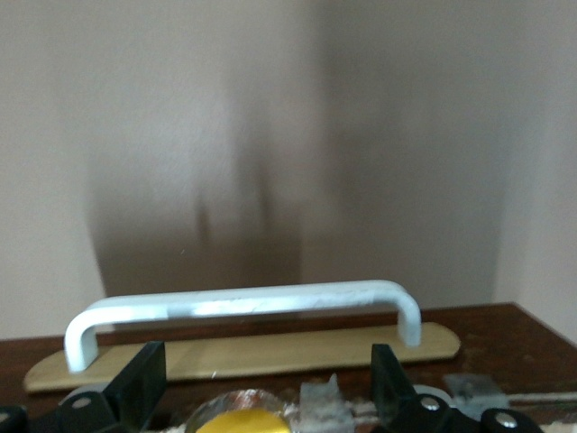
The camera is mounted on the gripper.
- pixel (446, 386) or pixel (474, 244) nearer to camera
Answer in JSON.
- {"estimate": "pixel (446, 386)"}
- Which has more distance from the camera: pixel (157, 334) or pixel (59, 161)? Answer in JSON.
- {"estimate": "pixel (59, 161)"}
- Next, the distance between pixel (280, 299) and pixel (355, 204). Give it in inches. A rough figure will do. Answer in JSON.
- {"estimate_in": 6}
- Is the distance from the camera to pixel (355, 204) smaller than the distance from the camera to pixel (280, 299)? Answer in JSON.
- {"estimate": false}
